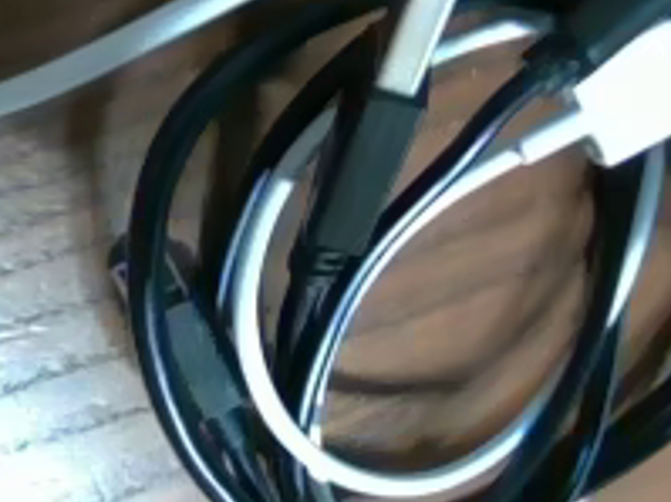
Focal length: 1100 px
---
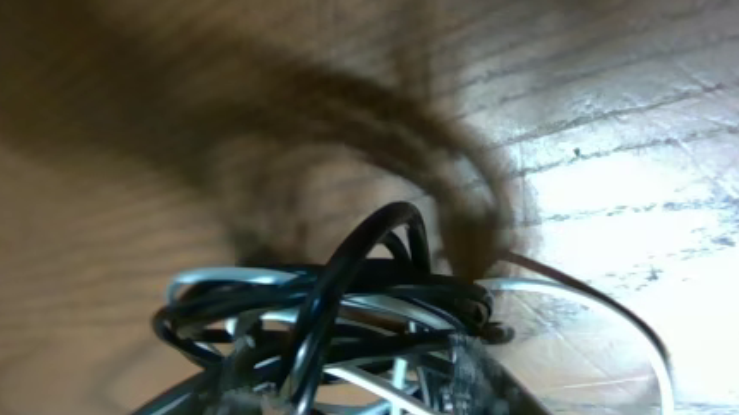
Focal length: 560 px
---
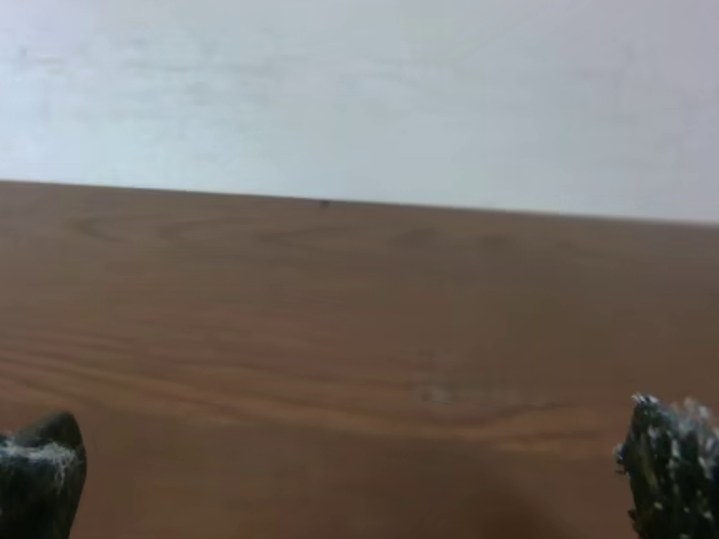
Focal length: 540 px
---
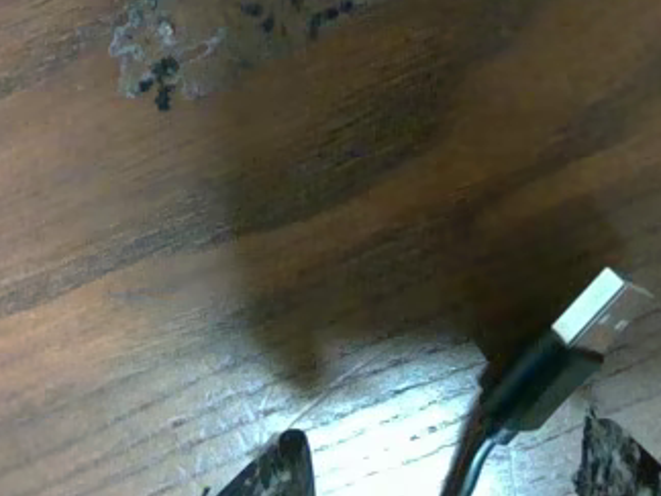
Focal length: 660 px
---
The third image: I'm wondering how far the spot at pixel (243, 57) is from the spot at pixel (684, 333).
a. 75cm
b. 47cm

b.

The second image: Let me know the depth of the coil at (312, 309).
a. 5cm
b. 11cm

b.

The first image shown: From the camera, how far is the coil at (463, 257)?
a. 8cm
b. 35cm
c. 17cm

c.

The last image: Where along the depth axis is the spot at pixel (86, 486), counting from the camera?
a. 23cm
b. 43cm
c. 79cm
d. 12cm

d.

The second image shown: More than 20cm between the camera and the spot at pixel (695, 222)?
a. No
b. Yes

a.

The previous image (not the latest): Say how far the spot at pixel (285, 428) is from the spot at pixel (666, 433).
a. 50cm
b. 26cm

b.

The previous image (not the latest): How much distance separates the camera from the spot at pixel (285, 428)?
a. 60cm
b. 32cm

b.

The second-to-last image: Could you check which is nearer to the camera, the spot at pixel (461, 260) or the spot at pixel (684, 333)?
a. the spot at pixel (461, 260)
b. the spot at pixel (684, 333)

b.

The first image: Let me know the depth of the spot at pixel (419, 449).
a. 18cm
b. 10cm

a.

